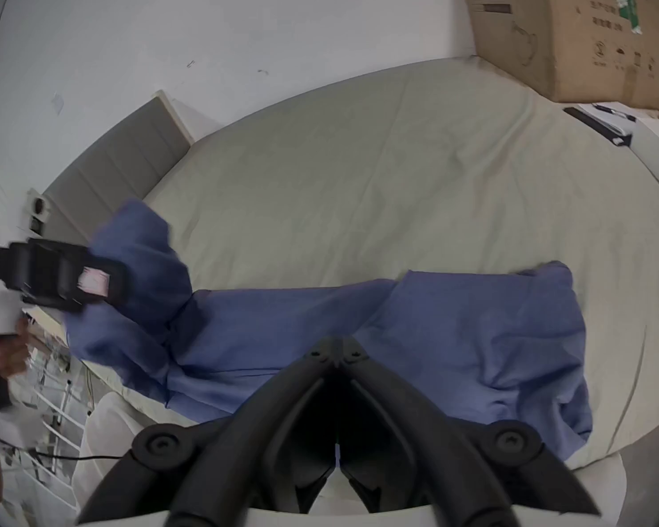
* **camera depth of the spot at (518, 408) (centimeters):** 11.5
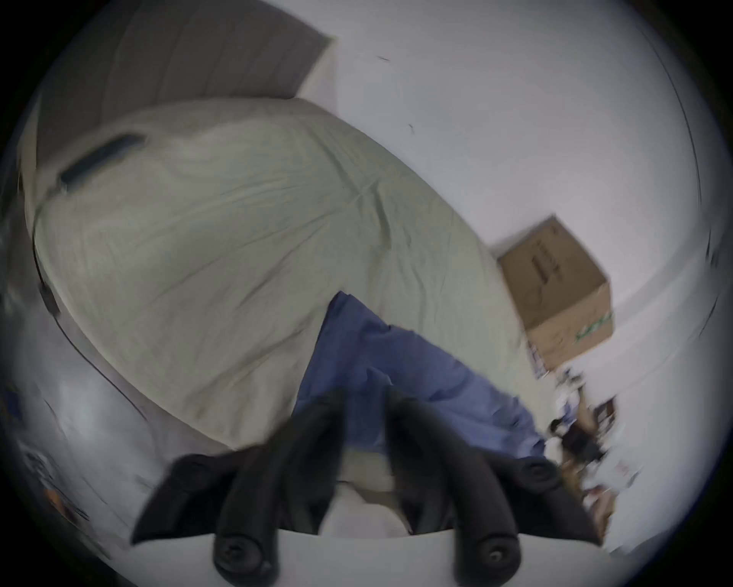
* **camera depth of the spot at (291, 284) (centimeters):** 22.1
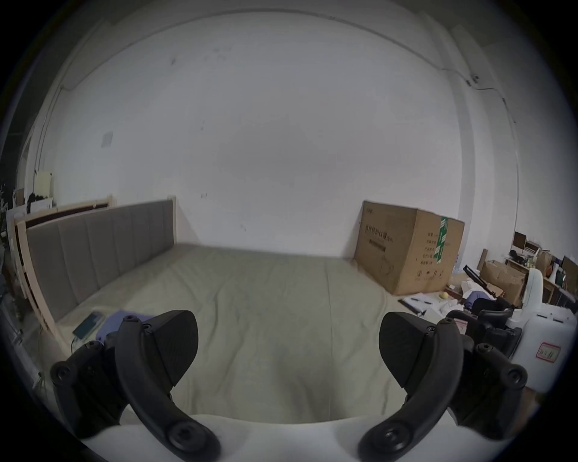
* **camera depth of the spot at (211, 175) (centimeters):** 116.2
